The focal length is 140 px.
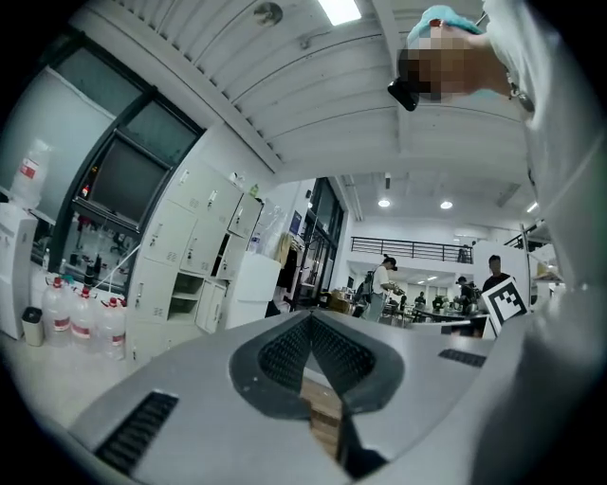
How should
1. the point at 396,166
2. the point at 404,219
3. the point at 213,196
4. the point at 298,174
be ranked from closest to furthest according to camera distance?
the point at 213,196 → the point at 396,166 → the point at 298,174 → the point at 404,219

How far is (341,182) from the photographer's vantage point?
519.7 centimetres

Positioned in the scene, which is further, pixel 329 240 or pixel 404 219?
pixel 404 219

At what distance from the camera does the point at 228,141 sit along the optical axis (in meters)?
1.483

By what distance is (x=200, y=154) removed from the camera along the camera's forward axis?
4.032 feet

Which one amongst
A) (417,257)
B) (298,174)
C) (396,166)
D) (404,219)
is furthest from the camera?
(404,219)

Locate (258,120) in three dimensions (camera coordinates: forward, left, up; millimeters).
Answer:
(1516, 624, 1613)

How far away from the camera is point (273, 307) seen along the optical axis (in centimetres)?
204.4

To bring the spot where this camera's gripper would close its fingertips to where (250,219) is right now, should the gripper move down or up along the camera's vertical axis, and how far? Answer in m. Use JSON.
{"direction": "up", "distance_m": 0.297}

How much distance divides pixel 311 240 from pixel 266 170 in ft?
7.919

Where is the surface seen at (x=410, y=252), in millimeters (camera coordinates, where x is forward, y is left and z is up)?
(5637, -4717, -469)

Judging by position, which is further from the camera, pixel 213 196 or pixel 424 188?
pixel 424 188

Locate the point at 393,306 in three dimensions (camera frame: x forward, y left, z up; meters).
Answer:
(5.277, -3.736, -2.757)

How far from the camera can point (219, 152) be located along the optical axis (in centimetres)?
141.7

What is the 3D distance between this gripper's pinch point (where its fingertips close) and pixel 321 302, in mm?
5483

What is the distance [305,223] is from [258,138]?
2602 mm

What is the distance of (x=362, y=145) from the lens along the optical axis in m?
1.593

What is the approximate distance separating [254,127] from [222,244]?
1.676m

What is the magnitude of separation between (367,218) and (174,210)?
7.395 m

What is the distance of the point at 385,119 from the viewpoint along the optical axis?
116.6cm

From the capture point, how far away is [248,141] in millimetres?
1676

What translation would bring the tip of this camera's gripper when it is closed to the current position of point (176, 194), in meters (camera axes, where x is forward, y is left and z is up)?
(0.715, 0.962, 0.407)

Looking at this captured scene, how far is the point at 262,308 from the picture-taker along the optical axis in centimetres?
159.0

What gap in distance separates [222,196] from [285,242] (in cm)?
122.4

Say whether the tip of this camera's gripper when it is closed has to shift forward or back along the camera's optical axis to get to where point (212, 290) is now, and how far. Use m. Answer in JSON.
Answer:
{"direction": "forward", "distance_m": 0.932}

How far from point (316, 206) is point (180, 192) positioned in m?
3.741

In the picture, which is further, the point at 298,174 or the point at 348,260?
the point at 348,260
